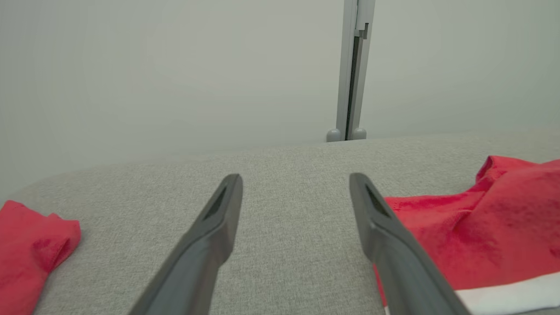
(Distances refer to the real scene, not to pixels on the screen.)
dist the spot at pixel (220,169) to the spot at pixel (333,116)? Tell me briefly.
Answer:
Looks like 0.455 m.
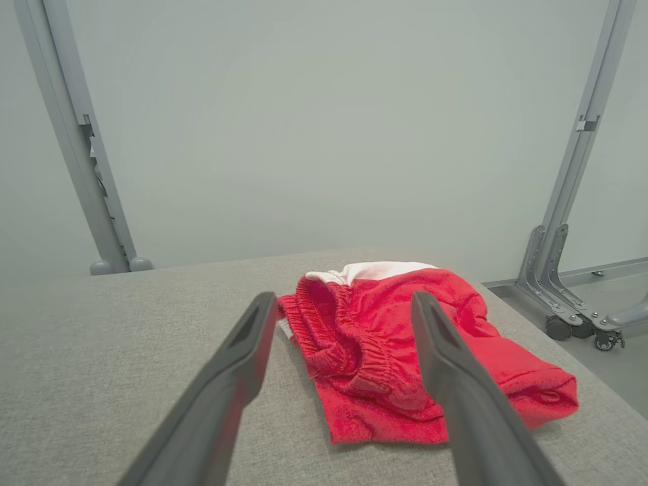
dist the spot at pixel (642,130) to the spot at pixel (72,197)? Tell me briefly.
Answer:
Looks like 1.313 m.
